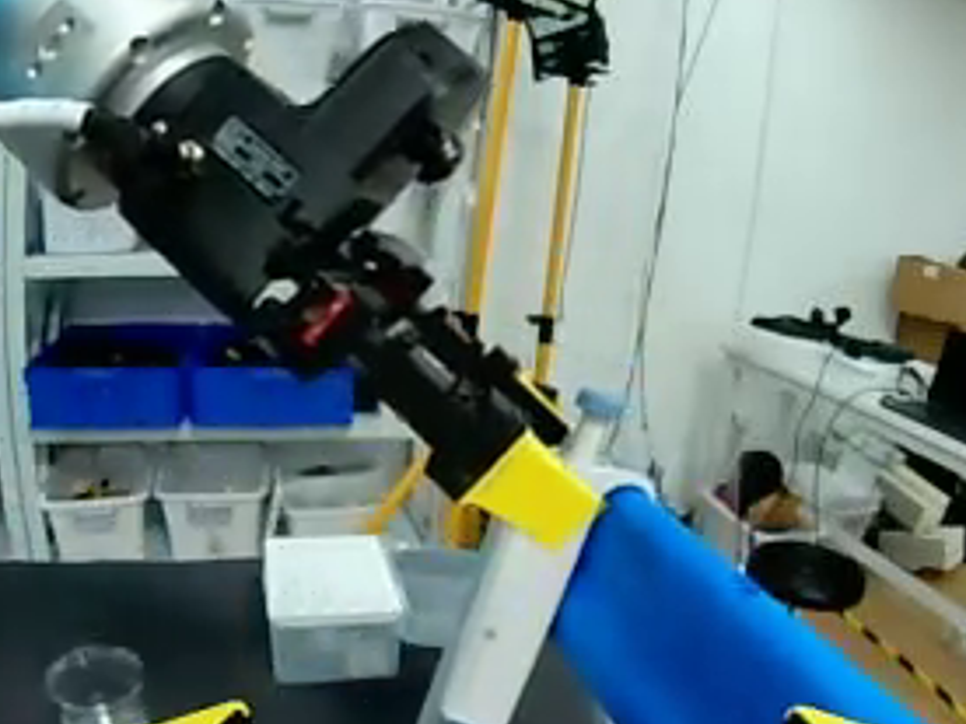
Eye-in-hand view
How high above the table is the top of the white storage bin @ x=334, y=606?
62 millimeters
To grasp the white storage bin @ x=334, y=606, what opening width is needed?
105 millimeters
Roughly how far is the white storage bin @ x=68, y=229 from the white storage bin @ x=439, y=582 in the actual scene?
1454 millimeters
